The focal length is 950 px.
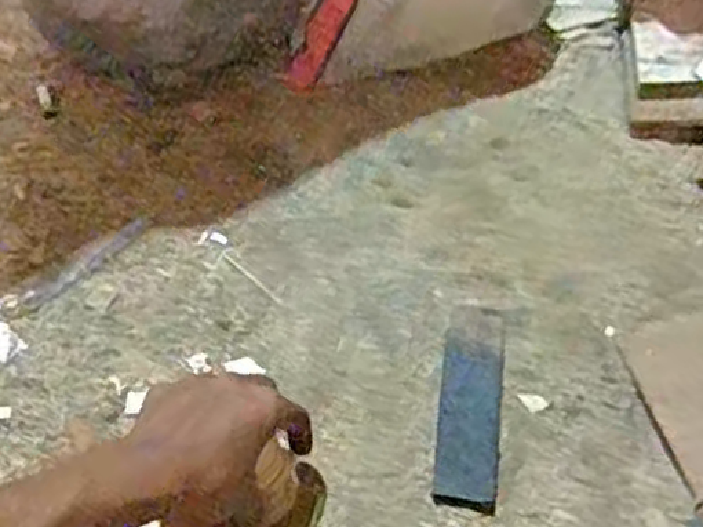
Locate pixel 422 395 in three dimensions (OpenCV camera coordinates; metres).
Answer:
(0.049, 0.091, 0.656)

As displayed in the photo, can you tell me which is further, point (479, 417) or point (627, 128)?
point (627, 128)

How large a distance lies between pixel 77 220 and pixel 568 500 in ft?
1.404

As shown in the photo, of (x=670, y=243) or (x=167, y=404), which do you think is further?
(x=670, y=243)

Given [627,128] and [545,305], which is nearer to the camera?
[545,305]

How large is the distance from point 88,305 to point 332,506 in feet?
0.793

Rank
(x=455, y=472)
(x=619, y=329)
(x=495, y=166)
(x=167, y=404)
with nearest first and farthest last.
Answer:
(x=167, y=404), (x=455, y=472), (x=619, y=329), (x=495, y=166)

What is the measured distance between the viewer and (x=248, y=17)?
2.539ft

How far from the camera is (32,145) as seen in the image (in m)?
0.791

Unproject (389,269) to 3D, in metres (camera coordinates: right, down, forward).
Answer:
(0.028, 0.005, 0.715)

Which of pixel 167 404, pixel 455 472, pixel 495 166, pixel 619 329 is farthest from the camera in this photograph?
pixel 495 166

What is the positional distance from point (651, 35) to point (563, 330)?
258mm

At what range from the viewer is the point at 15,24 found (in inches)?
33.44

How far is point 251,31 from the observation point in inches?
30.64

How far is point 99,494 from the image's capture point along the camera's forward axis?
1.388 ft

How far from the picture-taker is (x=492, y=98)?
813mm

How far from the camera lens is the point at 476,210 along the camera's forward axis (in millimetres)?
745

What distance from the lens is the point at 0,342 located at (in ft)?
2.220

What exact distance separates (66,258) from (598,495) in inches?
16.82

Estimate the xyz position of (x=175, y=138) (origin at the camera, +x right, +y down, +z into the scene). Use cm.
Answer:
(-14.5, -10.2, 77.8)

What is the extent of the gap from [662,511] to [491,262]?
20.9 cm

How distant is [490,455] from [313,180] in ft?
0.875

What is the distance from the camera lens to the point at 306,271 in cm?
71.9
